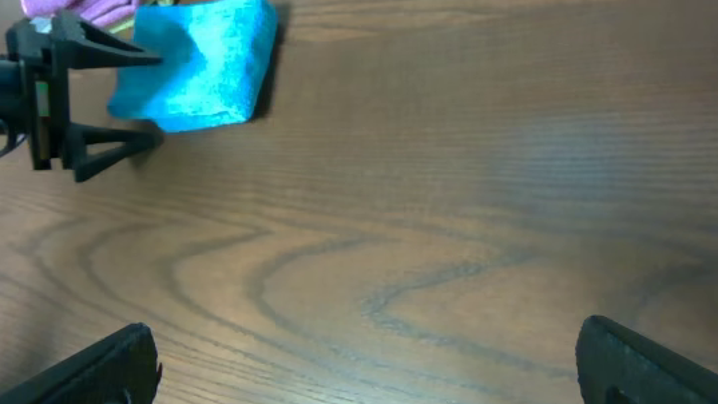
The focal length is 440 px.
Prompt: Based on this photo, what's the distance between the spot at pixel [542, 170] and the spot at pixel [506, 201] (cm)? No need to be exact.
Response: Around 3 centimeters, point to point.

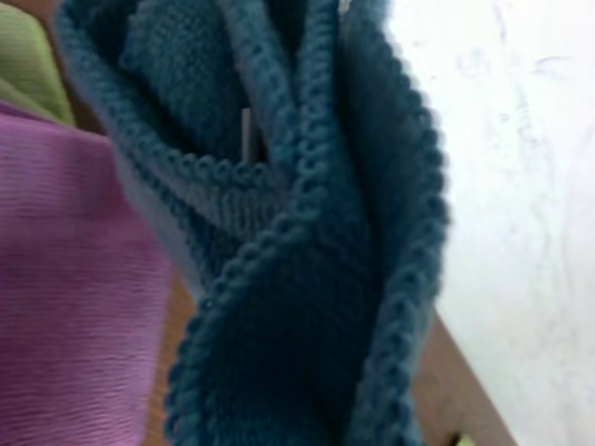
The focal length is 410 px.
Prompt: Based on this photo, what's the distance between the spot at pixel [430, 26] and the spot at pixel [589, 223] (cm)? No need to be exact.
Response: Around 24 centimeters, point to point.

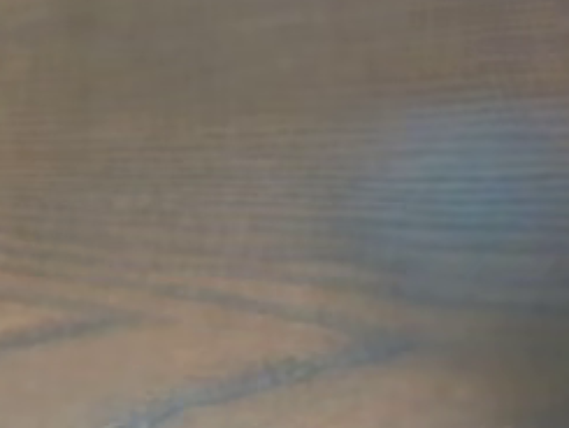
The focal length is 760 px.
Prompt: Based on this photo, what's the distance between the spot at pixel [124, 357] and the spot at pixel [61, 345] (cm)? No need to be exact.
Response: Around 3 centimeters, point to point.

